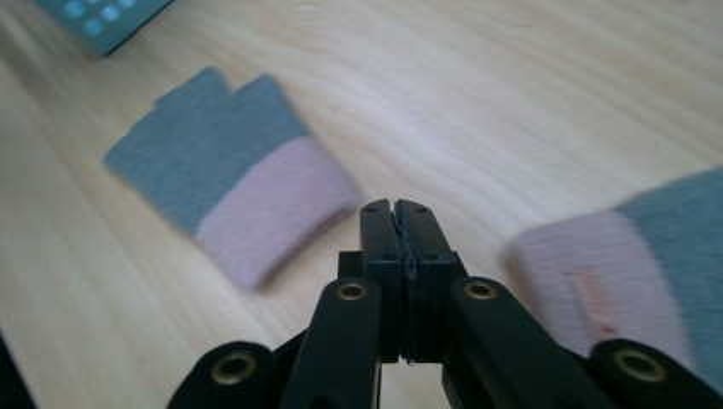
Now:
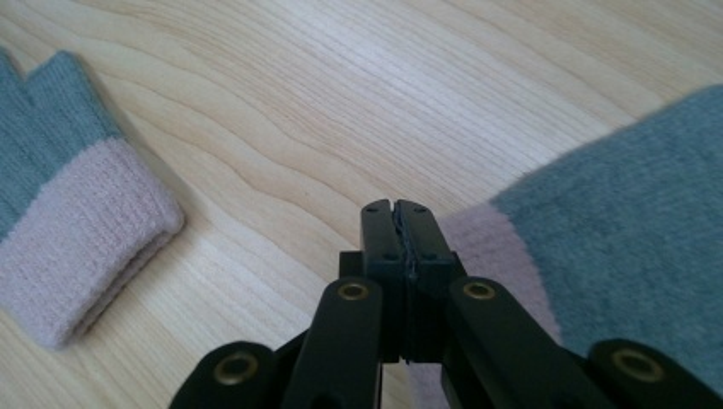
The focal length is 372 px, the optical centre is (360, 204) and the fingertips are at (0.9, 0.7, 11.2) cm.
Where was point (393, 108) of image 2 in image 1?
[528, 136]
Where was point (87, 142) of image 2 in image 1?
[287, 137]
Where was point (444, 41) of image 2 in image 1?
[569, 91]
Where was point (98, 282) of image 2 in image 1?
[294, 239]
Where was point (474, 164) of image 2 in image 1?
[595, 182]
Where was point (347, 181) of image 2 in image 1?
[489, 187]
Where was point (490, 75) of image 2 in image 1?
[608, 119]
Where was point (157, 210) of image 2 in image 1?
[344, 190]
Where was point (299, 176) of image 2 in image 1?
[449, 180]
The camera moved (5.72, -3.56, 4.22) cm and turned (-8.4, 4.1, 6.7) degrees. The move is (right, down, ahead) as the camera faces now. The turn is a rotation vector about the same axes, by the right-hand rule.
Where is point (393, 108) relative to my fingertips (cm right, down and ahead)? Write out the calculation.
Same point in image 1: (528, 136)
Lens distortion: small
Corrected for the turn = (528, 136) rotated by (8.4, -4.1, -6.7) degrees = (491, 62)
Parallax in x = 491 - 393 = 98 px
Pixels from centre = 491 - 360 = 131 px
Depth = (focal length · move right - pixels from centre · move ahead) / parallax = (372 · 5.72 - 131 · 4.22) / 98 = (2127.84 - 552.82) / 98 = 1575.02 / 98 = 16.1 cm
Right of the camera = (x - centre x) · depth / focal length = (393 - 360) · 16.1 / 372 = 1.4 cm
Down from the camera = (y - centre y) · depth / focal length = (108 - 204) · 16.1 / 372 = -4.2 cm
From the fingertips = (right, down, depth) - fingertips = (1.4, -4.2, 16.1) - (0.9, 0.7, 11.2) = (0.5, -4.9, 4.9) cm
Would the fingertips close on that exact spot? no
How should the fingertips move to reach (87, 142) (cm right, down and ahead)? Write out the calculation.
Same point in image 1: (287, 137)
Lens distortion: small
Corrected for the turn = (287, 137) rotated by (8.4, -4.1, -6.7) degrees = (245, 88)
Parallax in x = 245 - 87 = 158 px
Pixels from centre = 245 - 360 = -115 px
Depth = (focal length · move right - pixels from centre · move ahead) / parallax = (372 · 5.72 - (-115) · 4.22) / 158 = (2127.84 - (-485.3)) / 158 = 2613.14 / 158 = 16.5 cm
Right of the camera = (x - centre x) · depth / focal length = (87 - 360) · 16.5 / 372 = -12.1 cm
Down from the camera = (y - centre y) · depth / focal length = (142 - 204) · 16.5 / 372 = -2.8 cm
From the fingertips = (right, down, depth) - fingertips = (-12.1, -2.8, 16.5) - (0.9, 0.7, 11.2) = (-13.0, -3.5, 5.3) cm
Would the fingertips close on that exact spot? no
